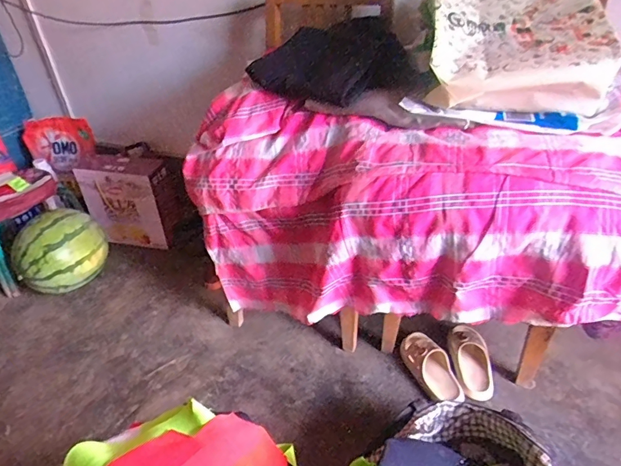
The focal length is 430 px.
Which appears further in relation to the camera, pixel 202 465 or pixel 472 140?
pixel 472 140

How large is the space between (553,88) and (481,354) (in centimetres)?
66.6

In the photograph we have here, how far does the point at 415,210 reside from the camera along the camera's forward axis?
0.785m

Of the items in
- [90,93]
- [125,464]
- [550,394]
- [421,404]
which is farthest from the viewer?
[90,93]

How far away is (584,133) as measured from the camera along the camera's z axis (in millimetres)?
786

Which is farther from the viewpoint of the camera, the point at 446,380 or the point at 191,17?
the point at 191,17

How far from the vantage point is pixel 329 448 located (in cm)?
100.5

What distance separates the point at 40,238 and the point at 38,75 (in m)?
0.735

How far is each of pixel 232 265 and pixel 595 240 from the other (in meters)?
0.786

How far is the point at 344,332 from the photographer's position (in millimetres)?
1183

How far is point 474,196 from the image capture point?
755 millimetres

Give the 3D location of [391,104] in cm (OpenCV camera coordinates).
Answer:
(16.3, -25.7, 86.3)

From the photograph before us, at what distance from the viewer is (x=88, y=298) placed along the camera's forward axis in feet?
4.431

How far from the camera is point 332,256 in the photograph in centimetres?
90.0

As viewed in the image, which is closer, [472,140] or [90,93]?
[472,140]

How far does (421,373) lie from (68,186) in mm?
1464

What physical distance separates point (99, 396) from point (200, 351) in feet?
0.868

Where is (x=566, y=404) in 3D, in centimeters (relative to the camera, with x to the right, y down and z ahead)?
(61.7, 41.5, 104.4)

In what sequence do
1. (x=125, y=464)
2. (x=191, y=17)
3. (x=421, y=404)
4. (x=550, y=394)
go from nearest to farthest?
1. (x=125, y=464)
2. (x=421, y=404)
3. (x=550, y=394)
4. (x=191, y=17)

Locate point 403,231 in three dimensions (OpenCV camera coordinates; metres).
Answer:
(0.175, -0.004, 0.809)

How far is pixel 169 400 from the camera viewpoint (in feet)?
3.564

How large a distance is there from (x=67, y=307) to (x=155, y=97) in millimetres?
787

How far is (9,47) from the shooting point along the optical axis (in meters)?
1.541
